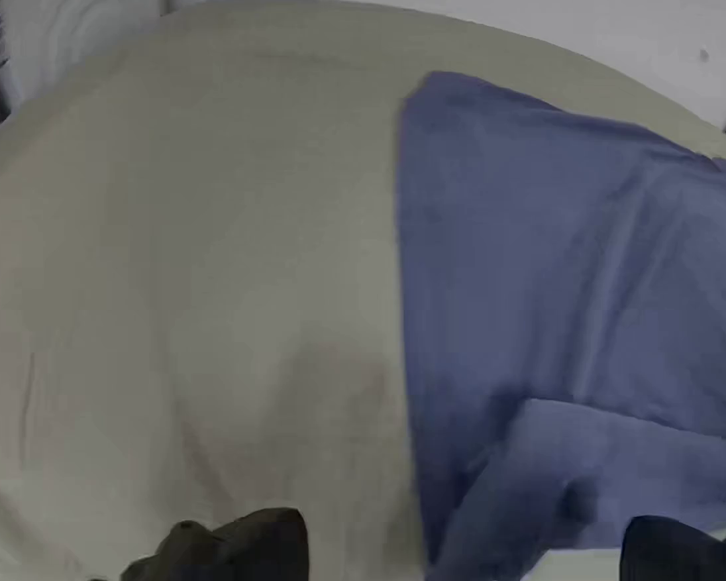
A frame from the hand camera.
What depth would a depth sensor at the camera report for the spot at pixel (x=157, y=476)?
roughly 134 mm
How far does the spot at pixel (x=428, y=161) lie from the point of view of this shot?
roughly 269 mm
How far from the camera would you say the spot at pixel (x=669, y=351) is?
roughly 180 mm
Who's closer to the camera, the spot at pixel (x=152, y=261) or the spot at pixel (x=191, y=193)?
the spot at pixel (x=152, y=261)
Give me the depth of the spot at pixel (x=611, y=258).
roughly 222 mm
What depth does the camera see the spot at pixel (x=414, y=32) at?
roughly 542 mm
